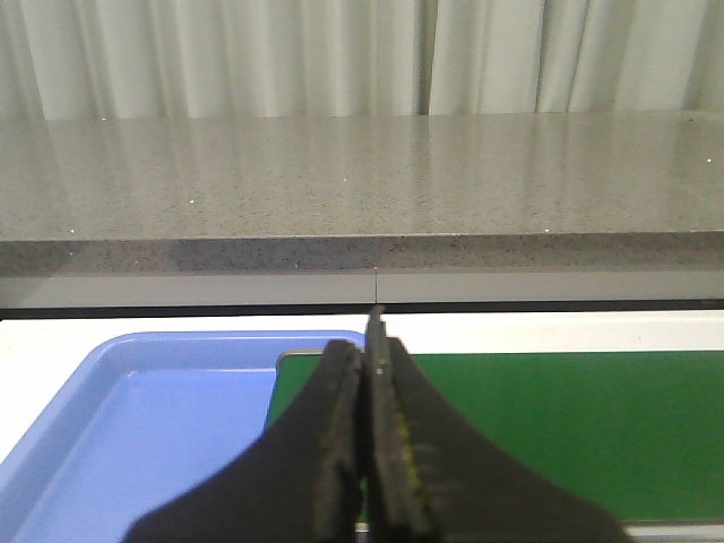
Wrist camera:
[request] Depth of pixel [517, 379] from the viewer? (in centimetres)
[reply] 40.1 centimetres.
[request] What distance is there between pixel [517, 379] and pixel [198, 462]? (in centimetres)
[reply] 24.5 centimetres.
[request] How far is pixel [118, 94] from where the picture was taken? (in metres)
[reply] 1.123 metres.
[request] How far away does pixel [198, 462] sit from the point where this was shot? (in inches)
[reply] 16.6 inches.
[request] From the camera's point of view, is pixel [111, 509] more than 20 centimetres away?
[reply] Yes.
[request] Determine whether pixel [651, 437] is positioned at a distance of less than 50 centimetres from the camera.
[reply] Yes.
